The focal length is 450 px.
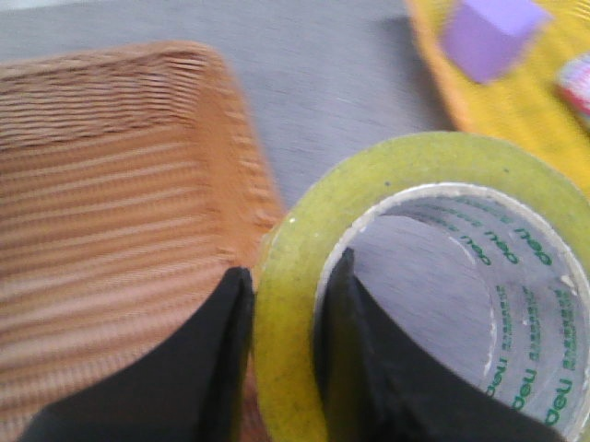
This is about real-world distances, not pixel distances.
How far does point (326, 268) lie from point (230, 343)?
0.106 feet

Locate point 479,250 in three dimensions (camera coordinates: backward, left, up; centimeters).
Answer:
(-14.6, -5.9, -1.6)

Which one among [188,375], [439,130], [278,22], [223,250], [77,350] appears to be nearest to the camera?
[188,375]

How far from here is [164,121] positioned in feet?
1.291

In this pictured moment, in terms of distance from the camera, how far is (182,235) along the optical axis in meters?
0.340

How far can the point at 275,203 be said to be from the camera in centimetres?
29.7

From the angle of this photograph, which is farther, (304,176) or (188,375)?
(304,176)

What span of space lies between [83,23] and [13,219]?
0.768 ft

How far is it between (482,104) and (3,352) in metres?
0.438

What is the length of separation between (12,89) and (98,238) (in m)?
0.131

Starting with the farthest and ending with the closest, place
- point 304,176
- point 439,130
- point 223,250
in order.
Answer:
point 439,130, point 304,176, point 223,250

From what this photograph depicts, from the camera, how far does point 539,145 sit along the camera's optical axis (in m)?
0.422

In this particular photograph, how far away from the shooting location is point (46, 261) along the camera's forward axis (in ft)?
1.049

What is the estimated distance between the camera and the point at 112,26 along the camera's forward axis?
46.7cm

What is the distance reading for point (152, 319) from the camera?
305 millimetres

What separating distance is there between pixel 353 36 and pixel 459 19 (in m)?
0.117

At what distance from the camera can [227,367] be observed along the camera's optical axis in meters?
0.076

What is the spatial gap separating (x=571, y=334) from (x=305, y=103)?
0.354 m

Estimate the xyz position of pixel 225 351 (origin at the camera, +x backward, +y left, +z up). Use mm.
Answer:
(-77, 12, -25)

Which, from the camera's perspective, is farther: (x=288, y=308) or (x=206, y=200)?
(x=206, y=200)

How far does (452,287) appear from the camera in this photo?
34.7 centimetres

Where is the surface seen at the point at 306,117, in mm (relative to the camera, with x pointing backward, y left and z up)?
(-430, -10, 79)

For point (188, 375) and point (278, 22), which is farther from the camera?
point (278, 22)
